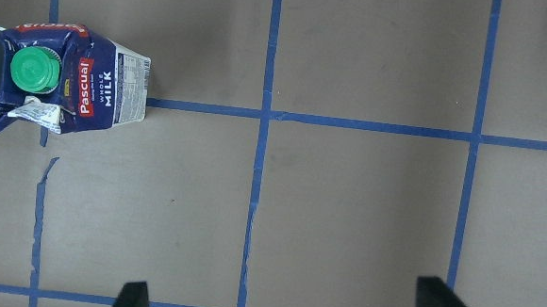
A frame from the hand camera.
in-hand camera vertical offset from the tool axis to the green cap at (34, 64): up: 89 mm
